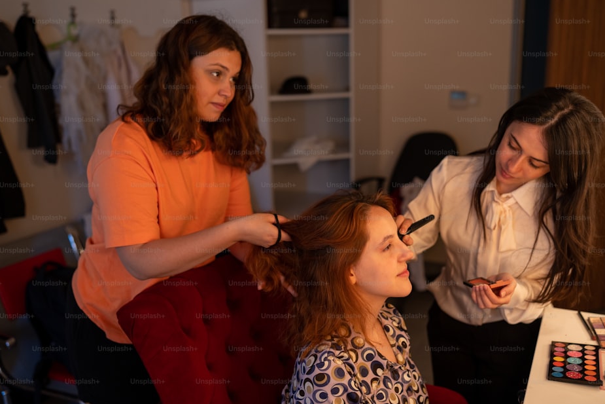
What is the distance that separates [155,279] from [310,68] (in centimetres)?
248

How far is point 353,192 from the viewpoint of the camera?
1463mm

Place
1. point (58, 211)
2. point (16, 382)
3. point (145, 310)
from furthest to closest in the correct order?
1. point (58, 211)
2. point (16, 382)
3. point (145, 310)

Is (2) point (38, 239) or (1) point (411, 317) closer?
(2) point (38, 239)

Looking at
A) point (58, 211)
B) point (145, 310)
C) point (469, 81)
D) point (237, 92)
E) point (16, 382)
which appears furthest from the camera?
point (469, 81)

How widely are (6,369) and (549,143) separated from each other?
2218 millimetres

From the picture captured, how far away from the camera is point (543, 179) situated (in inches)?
59.2

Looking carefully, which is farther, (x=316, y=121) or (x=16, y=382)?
(x=316, y=121)

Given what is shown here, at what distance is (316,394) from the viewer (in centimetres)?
121

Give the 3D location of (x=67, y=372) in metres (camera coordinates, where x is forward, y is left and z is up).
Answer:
(2.14, 0.91, -0.66)

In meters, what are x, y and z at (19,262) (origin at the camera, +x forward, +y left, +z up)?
(2.34, 1.20, -0.25)

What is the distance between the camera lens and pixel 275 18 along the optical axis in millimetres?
3232

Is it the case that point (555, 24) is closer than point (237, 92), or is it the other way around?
point (237, 92)

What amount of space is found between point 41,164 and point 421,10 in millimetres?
2438

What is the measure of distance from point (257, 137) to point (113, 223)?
1.81ft

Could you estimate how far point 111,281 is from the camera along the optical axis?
4.85 feet

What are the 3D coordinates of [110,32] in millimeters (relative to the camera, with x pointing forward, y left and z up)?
(2777, 971, 856)

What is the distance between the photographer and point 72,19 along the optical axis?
106 inches

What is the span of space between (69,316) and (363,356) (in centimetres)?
83

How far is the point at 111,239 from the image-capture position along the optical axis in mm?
1351

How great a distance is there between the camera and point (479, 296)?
4.61ft

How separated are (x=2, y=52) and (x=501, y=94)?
109 inches

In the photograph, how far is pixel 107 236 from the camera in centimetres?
136
